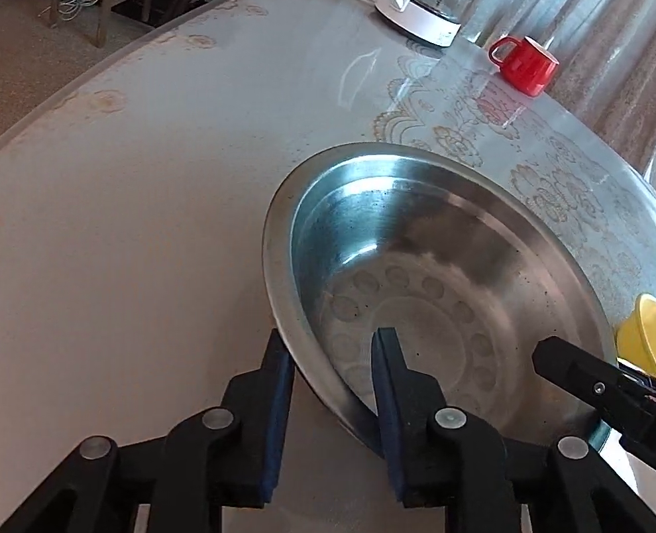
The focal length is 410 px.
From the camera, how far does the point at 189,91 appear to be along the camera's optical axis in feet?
0.825

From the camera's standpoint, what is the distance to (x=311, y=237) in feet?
0.562

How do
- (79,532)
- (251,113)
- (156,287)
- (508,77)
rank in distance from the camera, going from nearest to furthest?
(79,532) < (156,287) < (251,113) < (508,77)

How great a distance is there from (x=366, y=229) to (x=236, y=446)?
5.62 inches

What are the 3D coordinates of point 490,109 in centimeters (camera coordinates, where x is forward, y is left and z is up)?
(47.2, -21.3, 20.1)

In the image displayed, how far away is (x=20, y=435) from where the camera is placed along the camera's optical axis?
4.29 inches

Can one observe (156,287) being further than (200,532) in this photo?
Yes

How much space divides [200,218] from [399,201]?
0.333 ft

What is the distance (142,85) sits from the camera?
0.236 m

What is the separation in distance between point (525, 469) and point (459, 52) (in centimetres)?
67.6

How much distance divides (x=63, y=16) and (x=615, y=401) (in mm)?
2356

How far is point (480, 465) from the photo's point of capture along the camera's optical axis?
65 millimetres

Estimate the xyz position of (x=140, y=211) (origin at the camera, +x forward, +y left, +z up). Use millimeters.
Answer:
(186, 93, 26)

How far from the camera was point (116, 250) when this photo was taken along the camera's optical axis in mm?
169

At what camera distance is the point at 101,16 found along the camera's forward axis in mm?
1352

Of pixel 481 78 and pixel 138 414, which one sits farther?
pixel 481 78

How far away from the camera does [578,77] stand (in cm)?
141.3

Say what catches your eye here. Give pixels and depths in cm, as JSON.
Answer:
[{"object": "table", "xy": [83, 248], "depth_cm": 16.2}]
